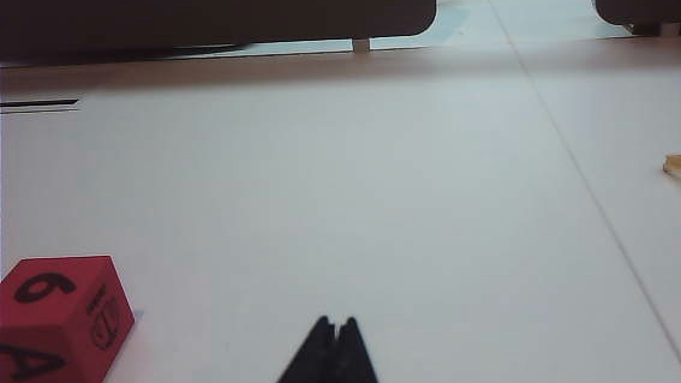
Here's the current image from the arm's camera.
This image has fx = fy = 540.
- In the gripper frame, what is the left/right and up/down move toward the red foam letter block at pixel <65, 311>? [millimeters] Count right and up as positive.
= [-151, -132]
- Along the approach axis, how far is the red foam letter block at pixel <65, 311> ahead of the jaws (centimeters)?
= 11.4
